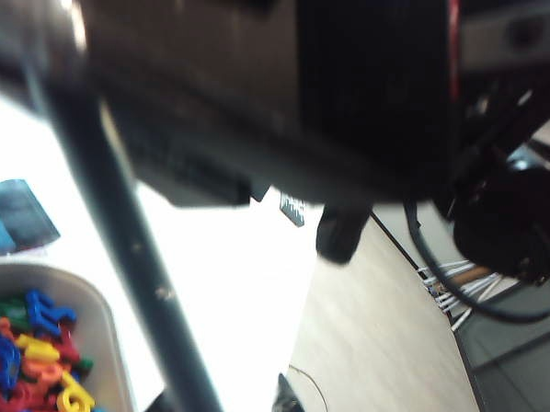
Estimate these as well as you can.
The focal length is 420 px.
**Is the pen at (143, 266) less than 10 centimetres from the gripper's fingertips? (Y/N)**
Y

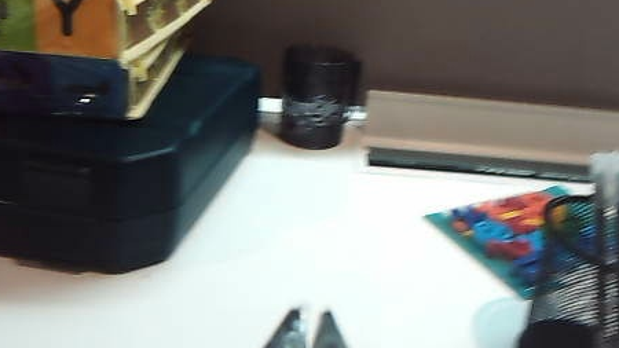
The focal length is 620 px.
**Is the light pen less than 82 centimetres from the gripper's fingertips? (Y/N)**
Y

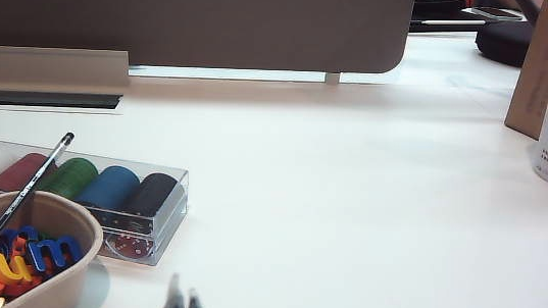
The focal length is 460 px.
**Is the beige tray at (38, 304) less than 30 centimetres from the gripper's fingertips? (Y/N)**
Y

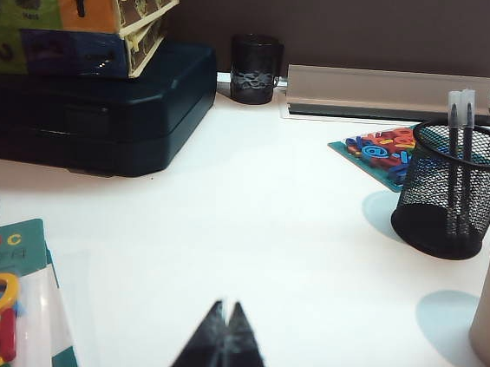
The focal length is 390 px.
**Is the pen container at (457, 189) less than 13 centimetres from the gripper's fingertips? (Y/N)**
N

